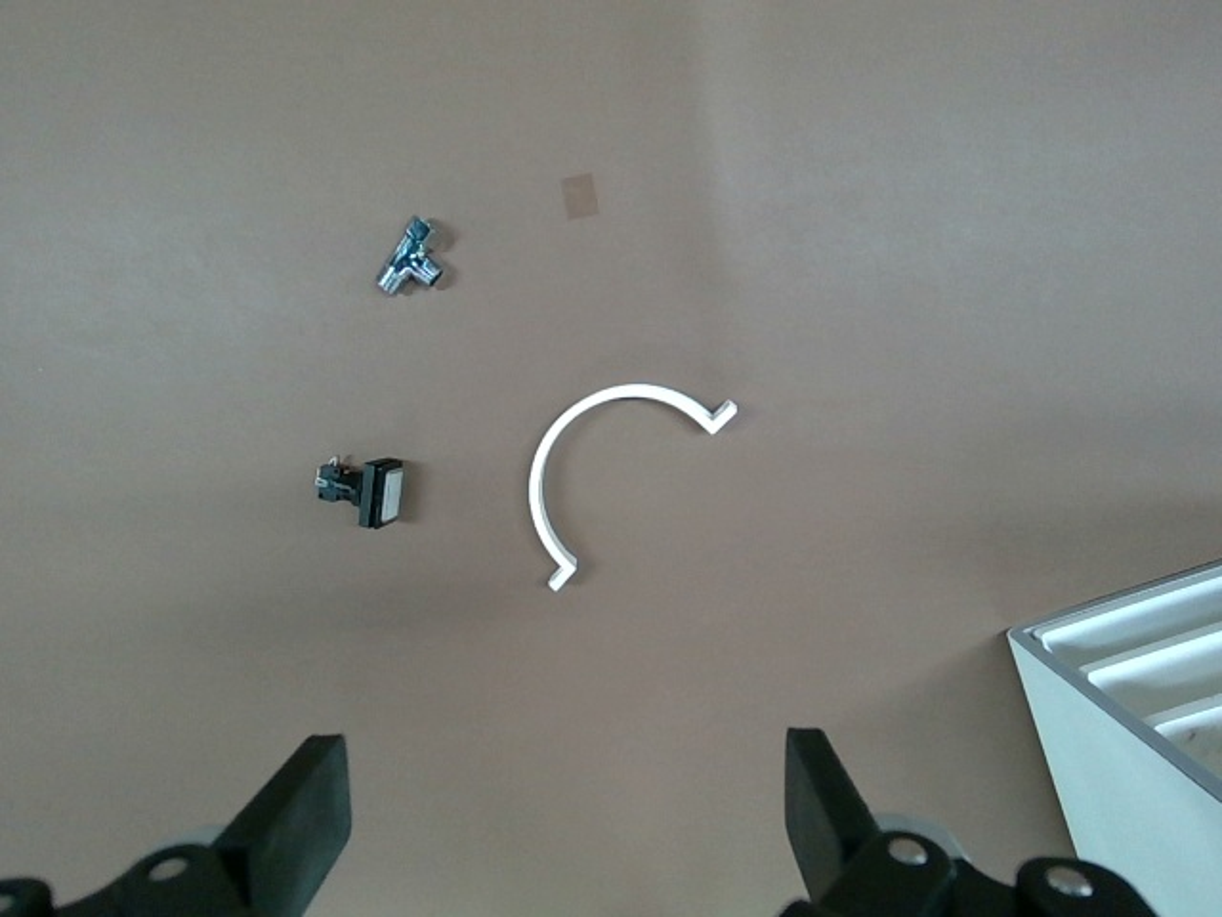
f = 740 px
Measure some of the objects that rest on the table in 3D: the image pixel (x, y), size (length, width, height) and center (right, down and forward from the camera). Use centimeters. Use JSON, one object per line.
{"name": "white curved plastic part", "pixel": [711, 421], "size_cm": [19.3, 9.2, 2.2], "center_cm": [-0.6, 0.2, 56.4]}
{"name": "black electrical connector", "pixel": [377, 488], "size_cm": [6.5, 5.0, 3.0], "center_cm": [-19.4, 2.2, 56.9]}

